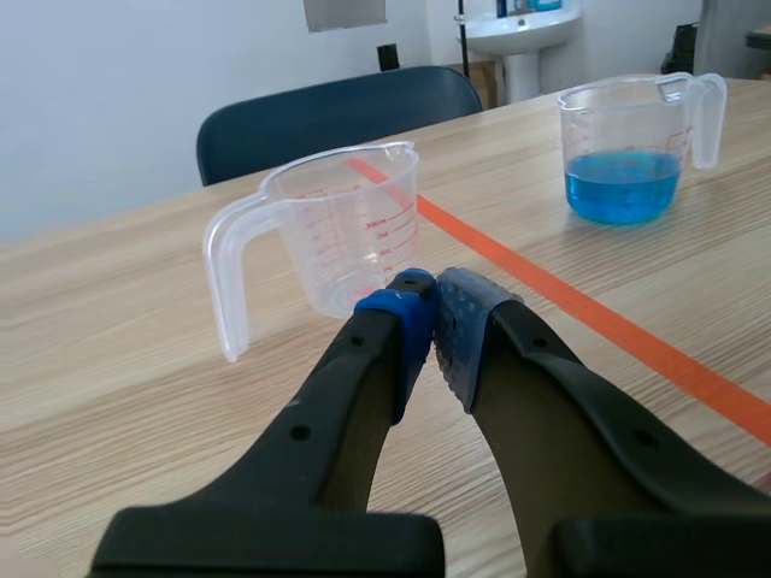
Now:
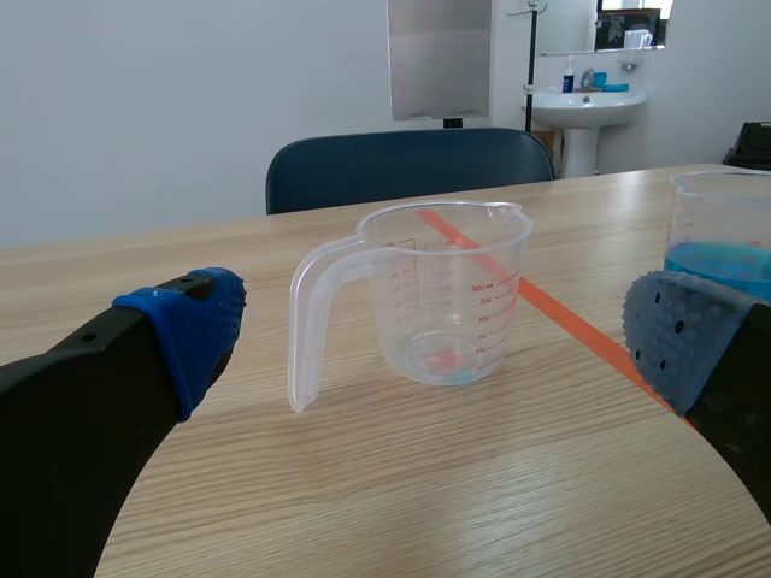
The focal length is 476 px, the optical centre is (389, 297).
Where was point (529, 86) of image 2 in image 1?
[460, 15]
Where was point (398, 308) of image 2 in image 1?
[306, 255]
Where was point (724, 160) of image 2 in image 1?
[661, 67]
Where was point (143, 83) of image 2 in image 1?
[55, 67]
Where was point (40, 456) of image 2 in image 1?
on the gripper
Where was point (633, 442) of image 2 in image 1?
hidden
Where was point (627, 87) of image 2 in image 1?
[559, 4]
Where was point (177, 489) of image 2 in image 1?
[130, 444]
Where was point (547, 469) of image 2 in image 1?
hidden
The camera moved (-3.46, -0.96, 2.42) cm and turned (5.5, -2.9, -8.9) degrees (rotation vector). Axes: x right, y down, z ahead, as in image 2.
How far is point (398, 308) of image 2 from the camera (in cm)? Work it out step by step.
In image 1: (306, 255)
Lens distortion: small
With the camera's turn undone = (306, 255) rotated by (-5.5, 2.9, 8.9) degrees = (335, 290)
Shift in x = 335 - 398 = -63 px
Pixels from centre = 335 - 389 = -54 px
Depth = (focal length · move right - pixels from centre · move ahead) / shift = (476 · (-3.46) - (-54) · 2.42) / (-63) = (-1646.96 - (-130.68)) / (-63) = -1516.28 / (-63) = 24.1 cm
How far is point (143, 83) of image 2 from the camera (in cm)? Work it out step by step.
In image 1: (55, 67)
Lens distortion: small
With the camera's turn undone = (55, 67) rotated by (-5.5, 2.9, 8.9) degrees = (136, 84)
Shift in x = 136 - 143 = -7 px, too small to triangulate
Depth ≈ 135.0 cm
